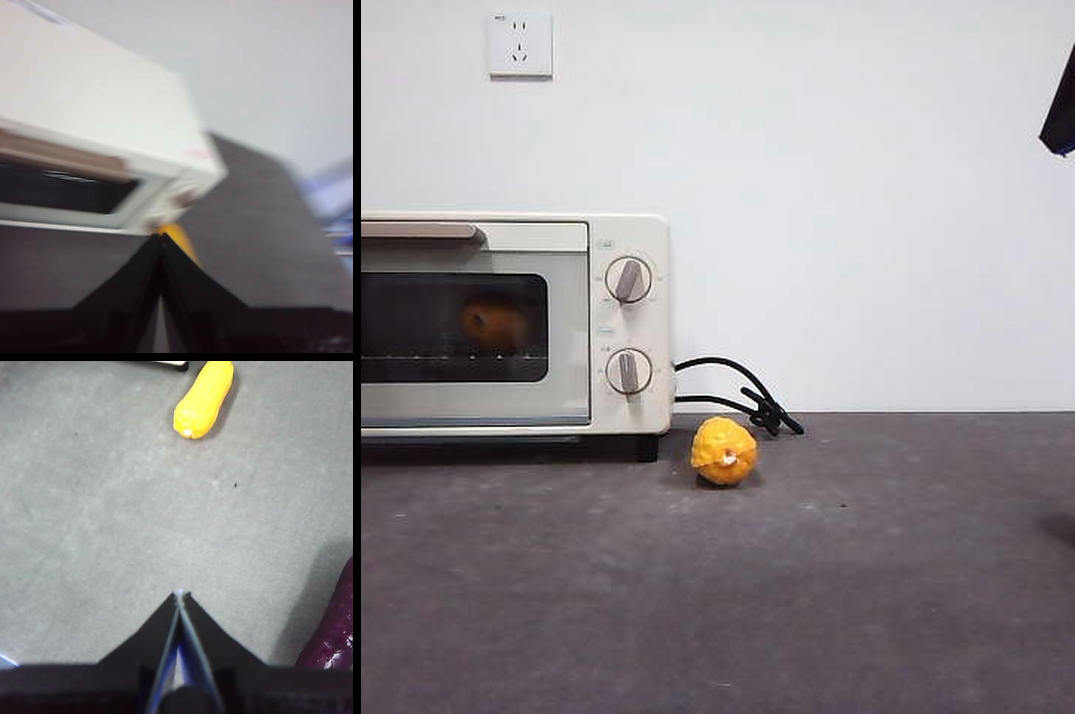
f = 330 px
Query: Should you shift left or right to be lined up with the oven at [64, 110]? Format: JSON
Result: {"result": "left"}
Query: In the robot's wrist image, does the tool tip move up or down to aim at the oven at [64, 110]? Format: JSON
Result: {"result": "up"}
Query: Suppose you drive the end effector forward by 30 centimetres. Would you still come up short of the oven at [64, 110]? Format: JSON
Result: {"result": false}
